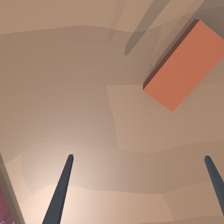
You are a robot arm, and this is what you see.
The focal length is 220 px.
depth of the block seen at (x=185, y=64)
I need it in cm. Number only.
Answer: 14.9
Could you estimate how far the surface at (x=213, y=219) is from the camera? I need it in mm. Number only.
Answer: 224
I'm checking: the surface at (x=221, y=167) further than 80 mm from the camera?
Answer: yes
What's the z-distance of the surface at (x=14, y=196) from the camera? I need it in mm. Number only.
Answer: 248
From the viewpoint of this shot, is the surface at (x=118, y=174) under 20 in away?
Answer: yes
